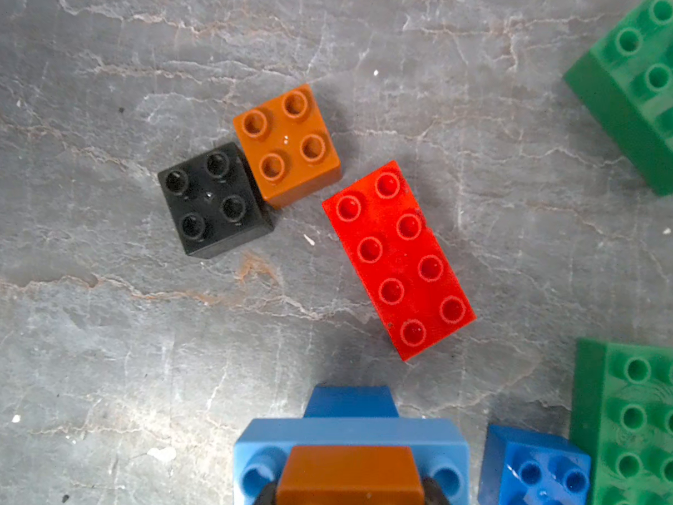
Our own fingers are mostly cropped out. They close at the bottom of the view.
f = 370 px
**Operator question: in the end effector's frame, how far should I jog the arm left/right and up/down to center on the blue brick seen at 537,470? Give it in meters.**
right: 0.067 meters / down: 0.029 meters

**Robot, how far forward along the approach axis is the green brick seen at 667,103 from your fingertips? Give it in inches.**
3.6 inches

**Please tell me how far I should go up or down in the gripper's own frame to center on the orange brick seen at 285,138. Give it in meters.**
up: 0.071 meters

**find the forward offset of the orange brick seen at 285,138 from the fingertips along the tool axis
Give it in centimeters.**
8.4 centimeters

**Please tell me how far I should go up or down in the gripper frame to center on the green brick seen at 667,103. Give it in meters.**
up: 0.082 meters

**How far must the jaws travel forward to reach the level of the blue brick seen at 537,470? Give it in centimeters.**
3.2 centimeters

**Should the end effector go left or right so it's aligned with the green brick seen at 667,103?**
right

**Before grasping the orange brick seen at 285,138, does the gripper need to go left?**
yes

